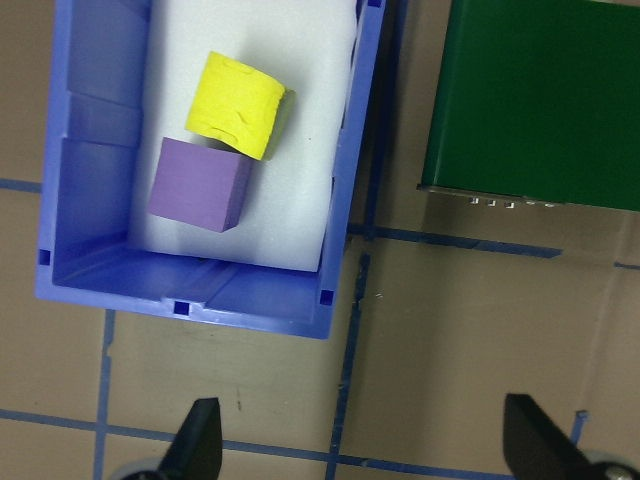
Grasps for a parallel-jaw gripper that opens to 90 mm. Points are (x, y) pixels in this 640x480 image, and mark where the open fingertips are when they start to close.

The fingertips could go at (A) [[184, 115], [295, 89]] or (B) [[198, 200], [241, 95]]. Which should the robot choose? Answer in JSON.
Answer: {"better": "A", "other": "too_narrow"}

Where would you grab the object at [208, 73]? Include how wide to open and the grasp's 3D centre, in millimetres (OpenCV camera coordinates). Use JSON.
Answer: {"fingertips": [[166, 126], [272, 172]], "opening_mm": 90, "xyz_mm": [-82, -72, 366]}

